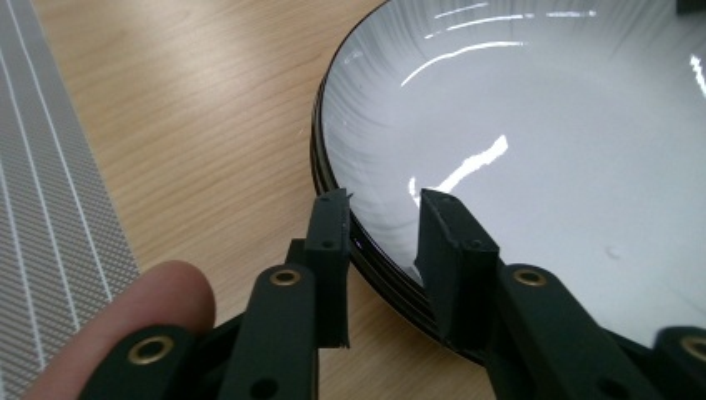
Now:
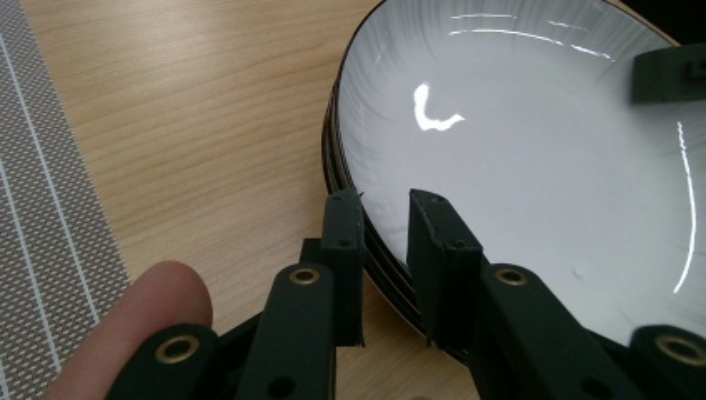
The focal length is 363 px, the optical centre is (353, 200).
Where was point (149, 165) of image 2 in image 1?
[165, 194]
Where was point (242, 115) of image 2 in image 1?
[247, 135]
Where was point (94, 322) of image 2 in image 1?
hidden
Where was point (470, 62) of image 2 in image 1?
[466, 44]
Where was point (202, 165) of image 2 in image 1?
[212, 187]
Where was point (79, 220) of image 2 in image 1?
[107, 250]
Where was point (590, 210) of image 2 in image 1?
[621, 181]
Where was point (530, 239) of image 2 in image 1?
[550, 220]
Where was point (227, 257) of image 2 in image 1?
[237, 270]
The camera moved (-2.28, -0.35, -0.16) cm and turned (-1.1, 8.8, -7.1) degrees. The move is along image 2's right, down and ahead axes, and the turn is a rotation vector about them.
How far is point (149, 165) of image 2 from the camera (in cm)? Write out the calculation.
Match in image 1: (165, 194)
Lens distortion: small
Corrected for the turn = (165, 194) rotated by (1.1, -8.8, 7.1) degrees = (90, 157)
Parallax in x = 90 - 149 = -59 px
Pixels from centre = 90 - 353 = -263 px
Depth = (focal length * move right - pixels from centre * move ahead) / parallax = (363 * (-2.28) - (-263) * (-0.16)) / (-59) = (-827.64 - 42.08) / (-59) = -869.72 / (-59) = 14.7 cm
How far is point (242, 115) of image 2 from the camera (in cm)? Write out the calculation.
Match in image 1: (247, 135)
Lens distortion: small
Corrected for the turn = (247, 135) rotated by (1.1, -8.8, 7.1) degrees = (193, 107)
Parallax in x = 193 - 242 = -49 px
Pixels from centre = 193 - 353 = -160 px
Depth = (focal length * move right - pixels from centre * move ahead) / parallax = (363 * (-2.28) - (-160) * (-0.16)) / (-49) = (-827.64 - 25.6) / (-49) = -853.24 / (-49) = 17.4 cm
